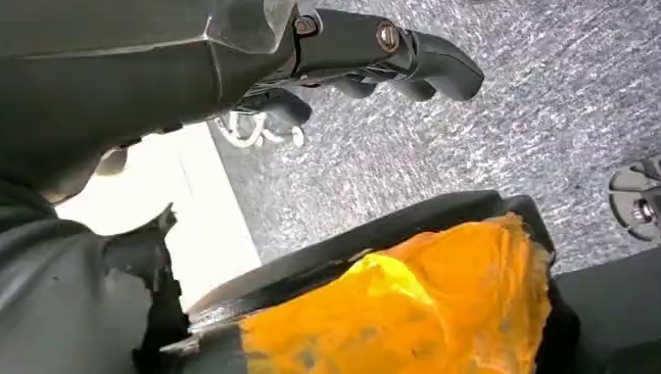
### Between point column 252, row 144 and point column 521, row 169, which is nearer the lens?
point column 521, row 169

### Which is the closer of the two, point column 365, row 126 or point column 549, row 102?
point column 549, row 102

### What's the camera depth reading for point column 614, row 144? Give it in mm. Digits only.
478

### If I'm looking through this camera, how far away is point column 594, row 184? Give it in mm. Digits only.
505

